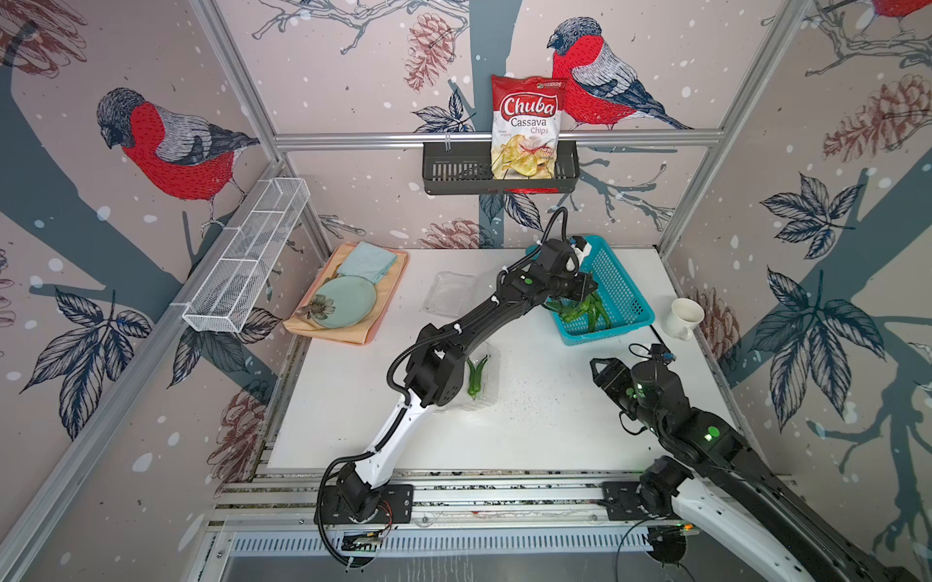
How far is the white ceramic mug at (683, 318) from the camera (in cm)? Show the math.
Actual size ~ 11.1 cm
Edge pixels: (674, 335), (692, 300)
Size in the image = sqrt((692 - 674)**2 + (335 - 300)**2) = 39 px
Focal length ~ 350 px
Distance from the camera = focal length * actual size / size in the image = 350 * 11.1 / 39 = 99.6 cm
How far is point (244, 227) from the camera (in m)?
0.79
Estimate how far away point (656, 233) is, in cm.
121.2
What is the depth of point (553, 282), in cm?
76.8
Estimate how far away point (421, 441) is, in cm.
83.1
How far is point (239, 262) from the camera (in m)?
0.77
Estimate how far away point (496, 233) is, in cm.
122.2
